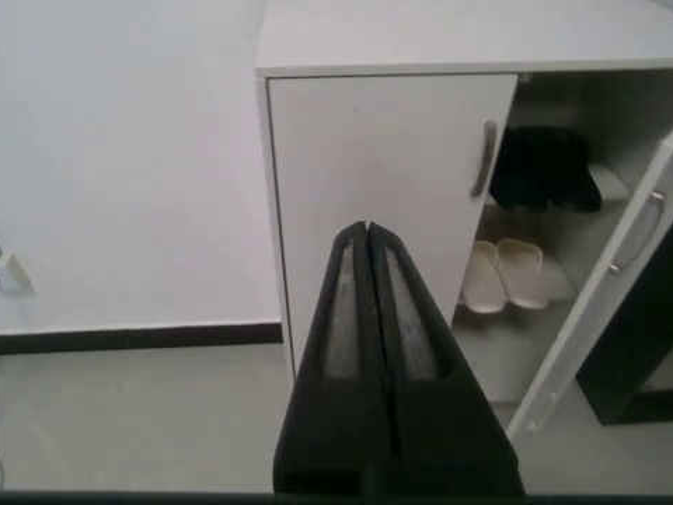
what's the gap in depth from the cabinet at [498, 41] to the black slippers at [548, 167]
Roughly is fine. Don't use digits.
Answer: seventeen centimetres
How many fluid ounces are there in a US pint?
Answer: 16 US fluid ounces
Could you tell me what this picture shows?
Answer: A dark two-fingered gripper points toward a white cabinet against a white wall, with its right door open to show black and pale footwear on shelves.
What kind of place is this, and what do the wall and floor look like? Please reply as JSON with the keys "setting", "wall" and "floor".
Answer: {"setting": "indoor room", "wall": "plain white with a dark baseboard", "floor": "smooth and light grey"}
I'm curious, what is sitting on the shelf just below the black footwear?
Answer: A pair of pale slippers
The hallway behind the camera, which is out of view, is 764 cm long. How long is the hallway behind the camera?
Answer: The hallway behind the camera is 764 cm long.
